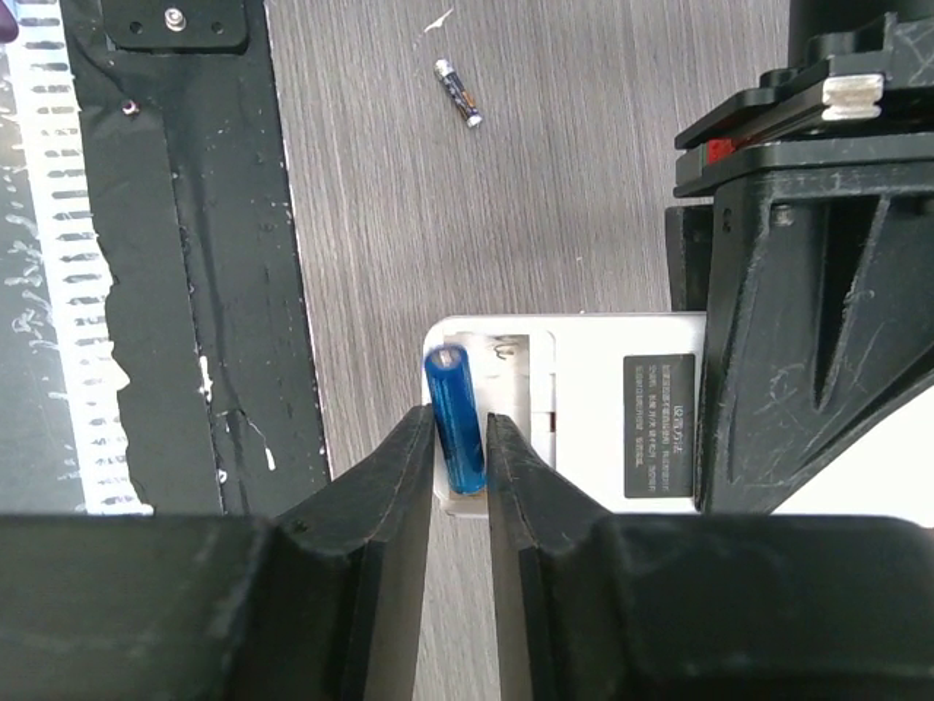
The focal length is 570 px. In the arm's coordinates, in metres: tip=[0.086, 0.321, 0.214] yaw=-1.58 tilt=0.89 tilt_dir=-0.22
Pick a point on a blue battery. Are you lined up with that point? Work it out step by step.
Blue battery: at (445, 364)
Where the gripper would land if it went straight down: (458, 419)
Error right in the picture ≈ -0.006 m
Error up in the picture ≈ 0.015 m
Picture right, in the arm's axes = (cos(yaw), sin(yaw)) = (cos(-1.58), sin(-1.58)) = (-0.009, -1.000)
Picture up, in the arm's axes = (-sin(yaw), cos(yaw)) = (1.000, -0.009)
Move = error right × picture right + error up × picture up = -0.006 × (-0.009, -1.000) + 0.015 × (1.000, -0.009) = (0.015, 0.006) m
Goal = tip + move = (0.086, 0.321) + (0.015, 0.006) = (0.101, 0.327) m
Distance to move = √(0.015² + 0.006²) = 0.016 m
Lined up (within 0.02 m)? 0.016 < 0.02, so yes
